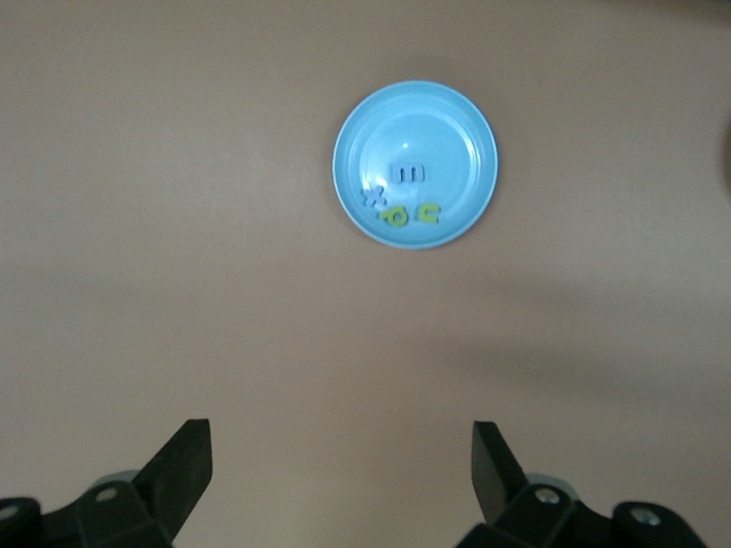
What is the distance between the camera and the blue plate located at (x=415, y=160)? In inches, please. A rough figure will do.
22 in
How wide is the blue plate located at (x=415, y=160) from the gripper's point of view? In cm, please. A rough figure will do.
20 cm
